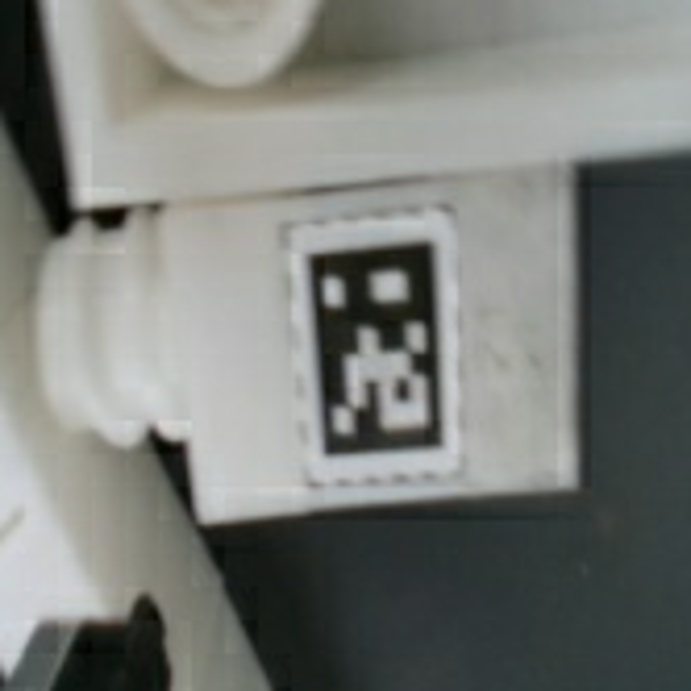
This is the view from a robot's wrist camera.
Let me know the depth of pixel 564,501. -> Maybe 14.1 cm.
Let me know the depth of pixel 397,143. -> Maybe 10.6 cm.
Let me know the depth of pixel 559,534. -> Maybe 14.2 cm.
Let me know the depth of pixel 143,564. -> Maybe 13.3 cm.
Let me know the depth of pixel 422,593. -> Maybe 14.9 cm.
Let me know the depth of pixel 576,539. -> Maybe 14.2 cm.
